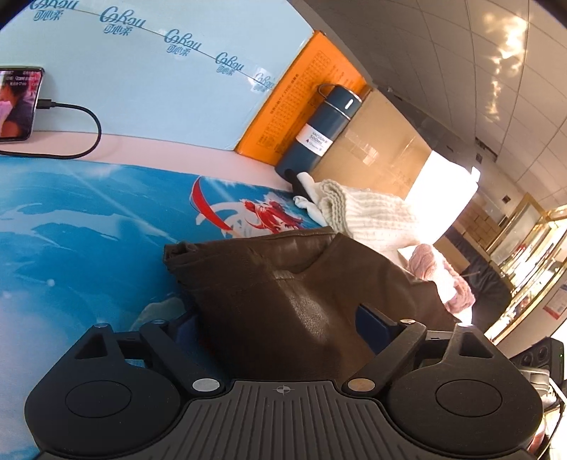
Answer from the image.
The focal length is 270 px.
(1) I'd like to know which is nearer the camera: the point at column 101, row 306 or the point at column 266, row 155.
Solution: point at column 101, row 306
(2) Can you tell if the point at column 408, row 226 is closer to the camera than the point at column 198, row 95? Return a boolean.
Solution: False
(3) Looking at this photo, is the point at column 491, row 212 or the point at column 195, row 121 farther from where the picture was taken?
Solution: point at column 491, row 212
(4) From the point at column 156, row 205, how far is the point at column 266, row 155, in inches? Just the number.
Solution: 13.3
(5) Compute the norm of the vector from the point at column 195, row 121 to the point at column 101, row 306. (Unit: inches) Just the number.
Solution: 12.3
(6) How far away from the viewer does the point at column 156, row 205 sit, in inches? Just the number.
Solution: 8.4
